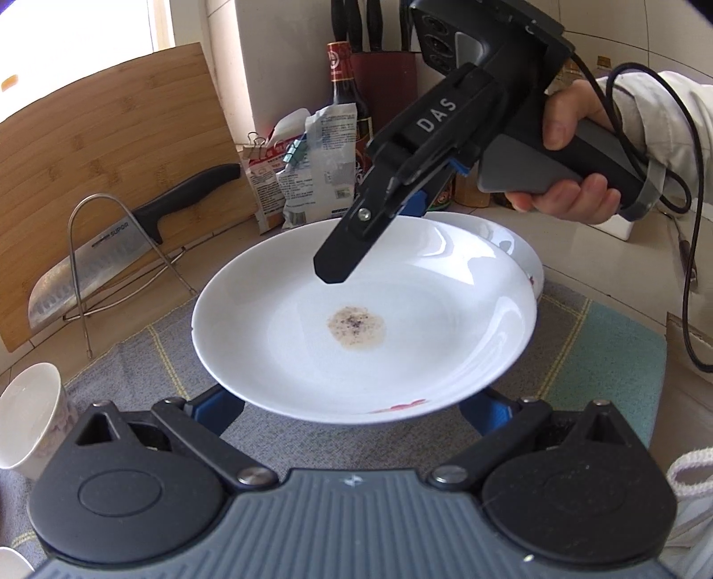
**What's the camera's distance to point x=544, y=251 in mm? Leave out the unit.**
352

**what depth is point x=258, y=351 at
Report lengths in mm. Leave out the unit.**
155

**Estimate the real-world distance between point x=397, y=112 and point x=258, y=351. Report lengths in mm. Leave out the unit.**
445

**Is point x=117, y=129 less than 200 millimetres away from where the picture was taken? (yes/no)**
No.

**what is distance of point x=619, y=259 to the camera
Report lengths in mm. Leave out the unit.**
328

